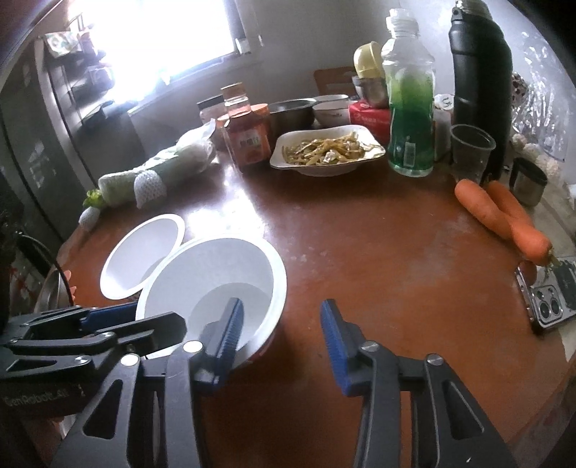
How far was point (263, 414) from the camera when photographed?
0.12 m

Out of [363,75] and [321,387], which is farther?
[363,75]

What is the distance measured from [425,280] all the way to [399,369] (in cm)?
11.7

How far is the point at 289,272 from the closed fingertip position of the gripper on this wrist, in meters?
0.07

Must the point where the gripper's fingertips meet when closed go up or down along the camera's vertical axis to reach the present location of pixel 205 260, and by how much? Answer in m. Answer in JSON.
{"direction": "up", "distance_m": 0.026}

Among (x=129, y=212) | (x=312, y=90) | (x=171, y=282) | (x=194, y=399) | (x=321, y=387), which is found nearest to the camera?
(x=194, y=399)

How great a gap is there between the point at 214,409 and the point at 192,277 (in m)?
0.10

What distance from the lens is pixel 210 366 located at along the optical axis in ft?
0.23

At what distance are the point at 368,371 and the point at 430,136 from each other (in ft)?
0.93

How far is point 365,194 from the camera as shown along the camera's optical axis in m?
0.25

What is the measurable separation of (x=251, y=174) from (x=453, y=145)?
0.31 meters

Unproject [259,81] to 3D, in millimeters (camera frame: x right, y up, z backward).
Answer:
(-147, 967, -1037)

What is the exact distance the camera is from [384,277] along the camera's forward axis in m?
0.17

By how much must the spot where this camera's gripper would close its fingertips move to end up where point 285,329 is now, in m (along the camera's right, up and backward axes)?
(0.000, -0.025, -0.030)

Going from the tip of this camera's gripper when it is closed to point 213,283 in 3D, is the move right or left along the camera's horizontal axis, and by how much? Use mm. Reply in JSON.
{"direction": "left", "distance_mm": 61}

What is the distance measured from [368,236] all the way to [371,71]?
265 mm

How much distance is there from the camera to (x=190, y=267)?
16.6cm

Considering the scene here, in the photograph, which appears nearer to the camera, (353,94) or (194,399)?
(194,399)

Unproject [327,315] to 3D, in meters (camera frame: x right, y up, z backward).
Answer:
(0.021, -0.034, -0.106)

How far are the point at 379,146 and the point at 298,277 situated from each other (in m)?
0.22

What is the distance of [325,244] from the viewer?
210mm

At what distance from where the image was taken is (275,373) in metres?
0.14

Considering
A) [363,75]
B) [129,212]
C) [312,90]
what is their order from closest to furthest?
[363,75] → [129,212] → [312,90]

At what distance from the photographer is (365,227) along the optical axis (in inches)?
8.43

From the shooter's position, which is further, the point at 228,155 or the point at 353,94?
the point at 353,94

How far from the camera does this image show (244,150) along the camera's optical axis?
31.4 cm

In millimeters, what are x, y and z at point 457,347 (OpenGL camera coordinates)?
(124, -72, -111)
